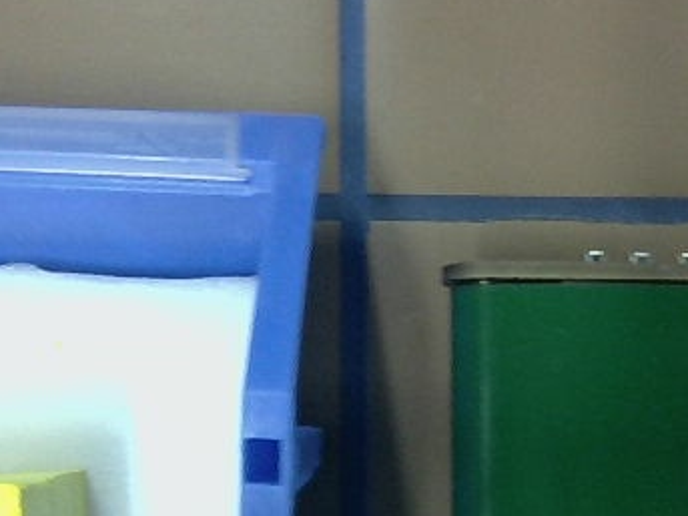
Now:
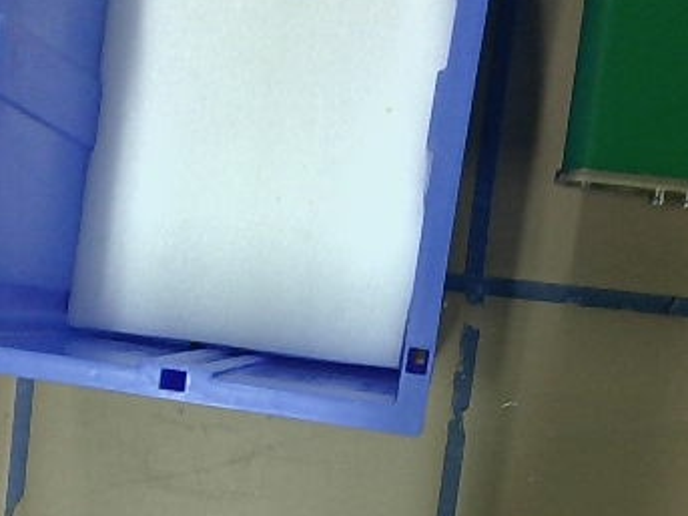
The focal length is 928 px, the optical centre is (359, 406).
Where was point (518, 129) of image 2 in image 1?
out of view
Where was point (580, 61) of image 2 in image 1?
out of view
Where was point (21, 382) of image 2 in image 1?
out of view
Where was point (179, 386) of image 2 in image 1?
out of view
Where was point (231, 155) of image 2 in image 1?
out of view
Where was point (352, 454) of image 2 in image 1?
out of view
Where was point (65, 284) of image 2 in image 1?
out of view
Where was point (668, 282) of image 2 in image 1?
out of view
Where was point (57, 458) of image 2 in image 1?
out of view
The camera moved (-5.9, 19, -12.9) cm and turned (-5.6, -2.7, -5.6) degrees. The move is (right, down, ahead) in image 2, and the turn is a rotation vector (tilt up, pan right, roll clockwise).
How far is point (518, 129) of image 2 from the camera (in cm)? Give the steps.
Match in image 1: out of view, so can't triangulate
Depth ≈ 47.6 cm
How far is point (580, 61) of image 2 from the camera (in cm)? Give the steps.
Match in image 1: out of view, so can't triangulate
Depth ≈ 40.6 cm
